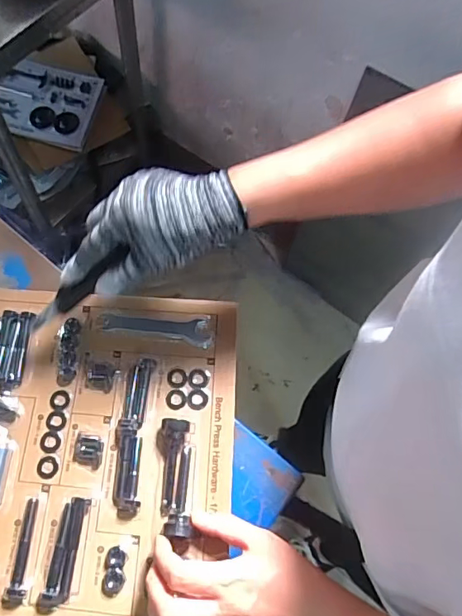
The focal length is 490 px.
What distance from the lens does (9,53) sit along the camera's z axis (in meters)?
0.98

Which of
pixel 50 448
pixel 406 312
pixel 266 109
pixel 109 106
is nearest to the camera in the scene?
pixel 406 312

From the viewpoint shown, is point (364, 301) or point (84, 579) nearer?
point (84, 579)

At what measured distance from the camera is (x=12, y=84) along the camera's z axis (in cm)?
144.6

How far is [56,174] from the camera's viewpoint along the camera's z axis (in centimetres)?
145.4

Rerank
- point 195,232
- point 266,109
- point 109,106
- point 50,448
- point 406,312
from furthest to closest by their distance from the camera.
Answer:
point 109,106, point 266,109, point 50,448, point 195,232, point 406,312

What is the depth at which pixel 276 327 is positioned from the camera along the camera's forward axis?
5.245 feet

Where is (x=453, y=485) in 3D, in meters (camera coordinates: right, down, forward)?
(0.111, 0.092, 0.269)

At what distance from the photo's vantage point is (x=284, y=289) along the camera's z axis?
1.62 metres

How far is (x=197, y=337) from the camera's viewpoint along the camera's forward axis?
497 mm

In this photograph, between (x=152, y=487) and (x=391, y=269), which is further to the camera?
(x=391, y=269)

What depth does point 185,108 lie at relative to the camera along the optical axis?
155.7cm

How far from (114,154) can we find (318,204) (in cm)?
133.3

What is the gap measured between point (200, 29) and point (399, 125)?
43.79 inches

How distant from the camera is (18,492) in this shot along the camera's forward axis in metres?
0.42

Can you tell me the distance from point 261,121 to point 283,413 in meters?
0.84

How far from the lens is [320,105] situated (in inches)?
48.29

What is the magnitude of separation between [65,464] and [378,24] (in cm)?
109.3

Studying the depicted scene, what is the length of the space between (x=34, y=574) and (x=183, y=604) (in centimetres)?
13.4

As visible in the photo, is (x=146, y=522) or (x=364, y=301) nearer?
(x=146, y=522)

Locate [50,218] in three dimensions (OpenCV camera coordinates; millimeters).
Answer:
(-567, -276, 1471)

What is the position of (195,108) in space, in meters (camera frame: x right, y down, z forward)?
(-0.122, -0.607, 1.528)

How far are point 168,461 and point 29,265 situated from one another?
28.6 centimetres
